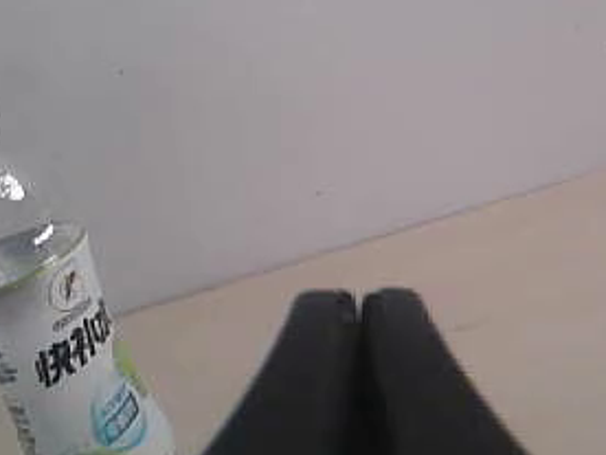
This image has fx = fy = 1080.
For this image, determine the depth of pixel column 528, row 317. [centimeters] 57.6 centimeters
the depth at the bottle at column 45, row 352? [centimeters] 48.7 centimeters
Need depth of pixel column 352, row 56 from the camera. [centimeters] 66.4 centimeters
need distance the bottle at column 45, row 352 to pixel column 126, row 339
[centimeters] 23.3 centimeters
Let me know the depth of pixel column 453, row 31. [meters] 0.654 meters
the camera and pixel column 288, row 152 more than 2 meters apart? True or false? false
